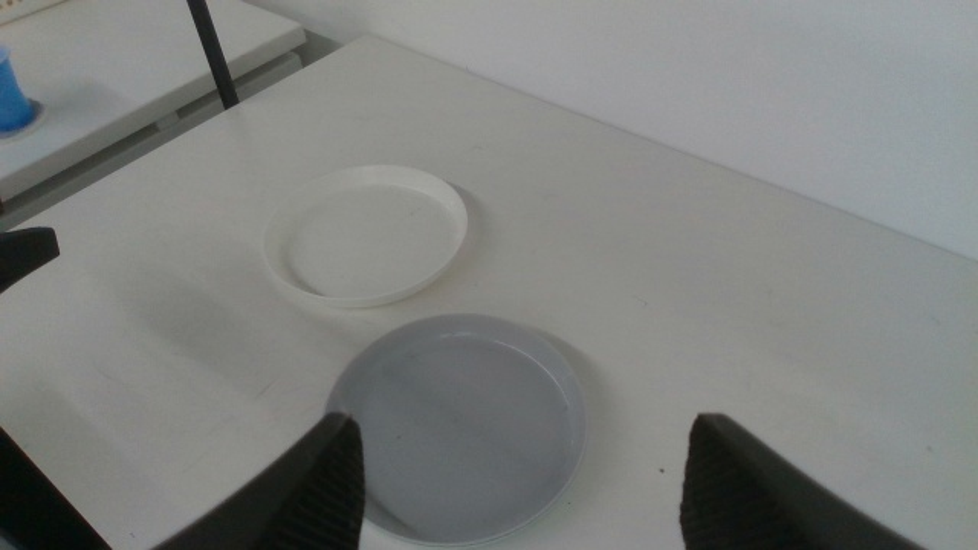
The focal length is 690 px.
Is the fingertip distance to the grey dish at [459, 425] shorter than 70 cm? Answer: Yep.
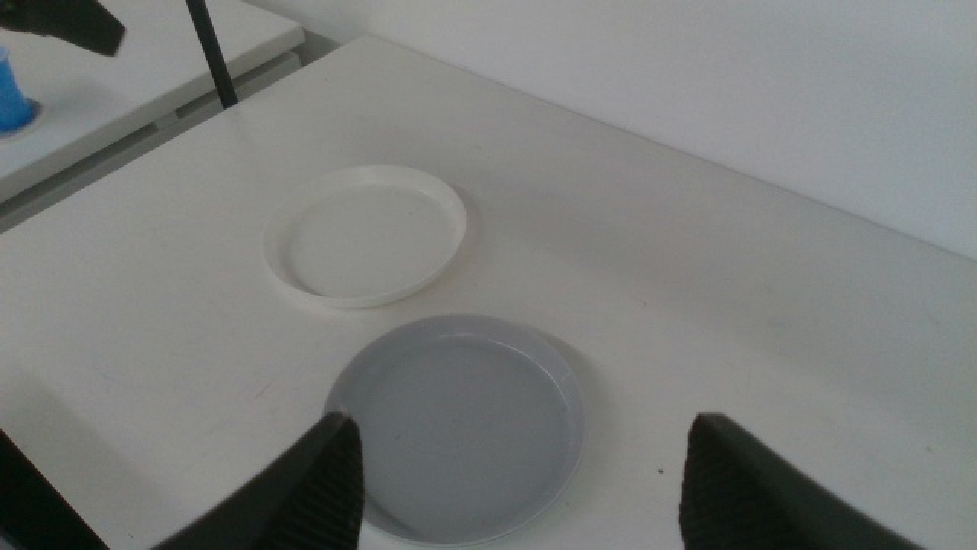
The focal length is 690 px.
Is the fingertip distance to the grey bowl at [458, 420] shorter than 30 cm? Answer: Nope.
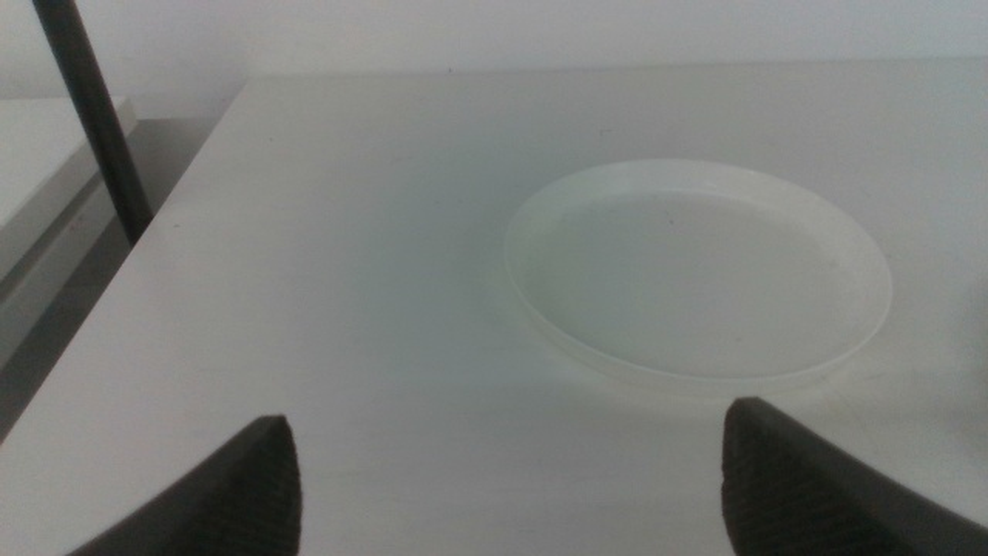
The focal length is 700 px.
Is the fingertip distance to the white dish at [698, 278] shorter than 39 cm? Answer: Yep.
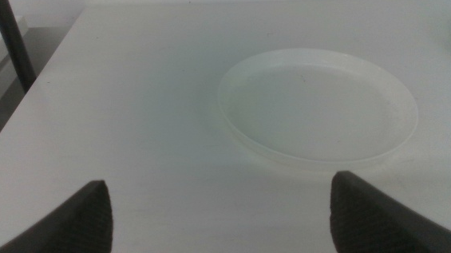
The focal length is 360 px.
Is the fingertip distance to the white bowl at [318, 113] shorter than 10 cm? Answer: Nope.
